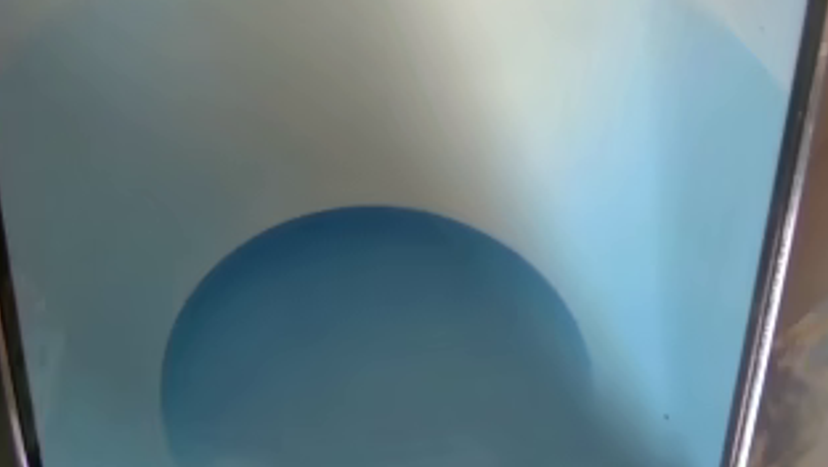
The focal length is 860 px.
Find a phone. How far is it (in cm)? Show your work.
Position in the image: (388, 110)
Edge pixels: (1, 321), (770, 321)
Size in the image = 770 - 1 = 769 px
Actual size: about 7.2 cm
Distance = focal length * actual size / size in the image = 860 * 7.2 / 769 = 8.1 cm
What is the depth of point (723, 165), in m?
0.076
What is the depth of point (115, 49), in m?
0.073
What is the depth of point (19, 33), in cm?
7.2
